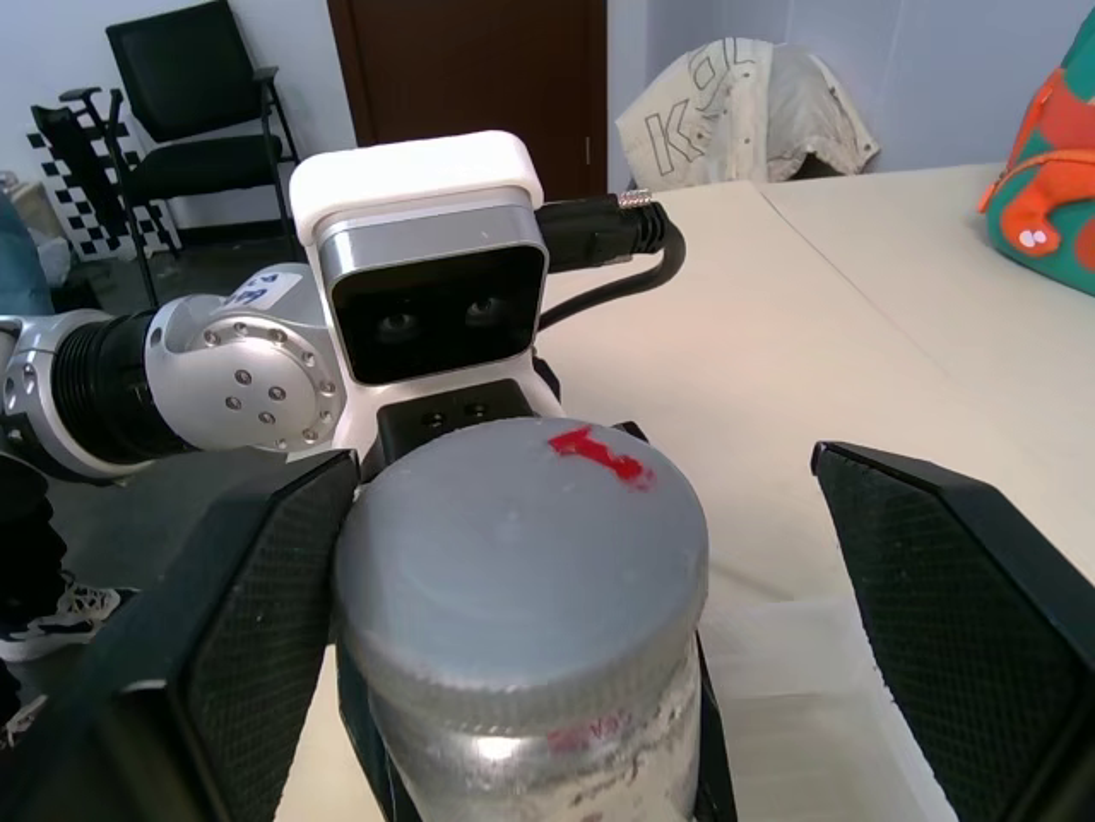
Prompt: Determine whether the lid at (520,559) is wider than 2 centimetres. Return a boolean.
Response: true

